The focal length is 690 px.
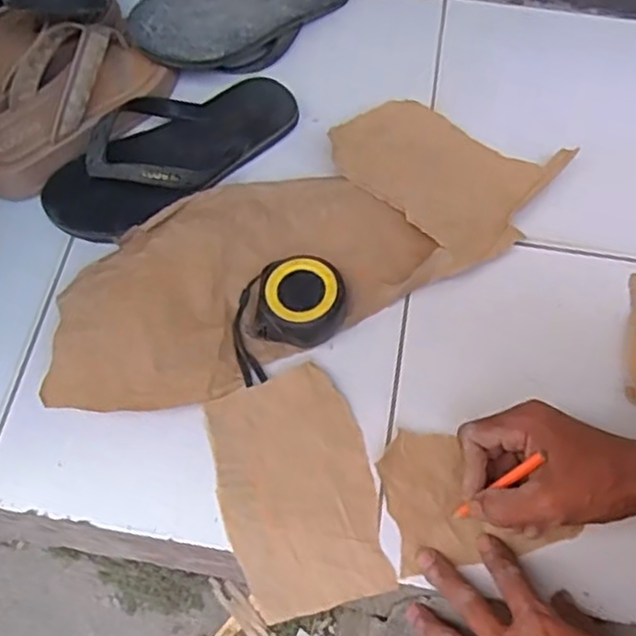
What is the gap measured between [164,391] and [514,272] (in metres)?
0.317

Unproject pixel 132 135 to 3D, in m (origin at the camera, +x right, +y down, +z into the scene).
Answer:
(-0.171, -0.168, 0.639)

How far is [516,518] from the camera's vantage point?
459mm

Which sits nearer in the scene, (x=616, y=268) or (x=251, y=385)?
(x=251, y=385)

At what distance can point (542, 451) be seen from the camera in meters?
0.468

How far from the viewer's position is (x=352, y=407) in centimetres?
54.8

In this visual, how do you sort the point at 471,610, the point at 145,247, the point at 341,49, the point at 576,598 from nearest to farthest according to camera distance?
the point at 471,610
the point at 576,598
the point at 145,247
the point at 341,49

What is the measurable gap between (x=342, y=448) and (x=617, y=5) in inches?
21.93

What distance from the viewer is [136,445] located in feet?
1.800

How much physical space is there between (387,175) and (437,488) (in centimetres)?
28.2

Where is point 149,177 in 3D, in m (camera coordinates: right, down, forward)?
(-0.142, -0.118, 0.583)

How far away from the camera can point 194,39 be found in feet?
2.138

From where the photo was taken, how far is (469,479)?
0.489 metres

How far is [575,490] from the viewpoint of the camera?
452 millimetres

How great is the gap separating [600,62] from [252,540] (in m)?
0.616

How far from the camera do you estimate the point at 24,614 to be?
663mm

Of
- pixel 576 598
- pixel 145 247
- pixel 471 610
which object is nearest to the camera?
pixel 471 610

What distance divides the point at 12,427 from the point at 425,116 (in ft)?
1.481

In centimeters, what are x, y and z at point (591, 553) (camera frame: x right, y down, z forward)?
(19.8, 17.1, 50.3)

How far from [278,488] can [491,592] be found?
0.171m

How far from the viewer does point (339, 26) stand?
2.371 ft

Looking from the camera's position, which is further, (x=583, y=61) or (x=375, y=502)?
(x=583, y=61)

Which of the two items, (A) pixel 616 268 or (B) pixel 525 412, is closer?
(B) pixel 525 412
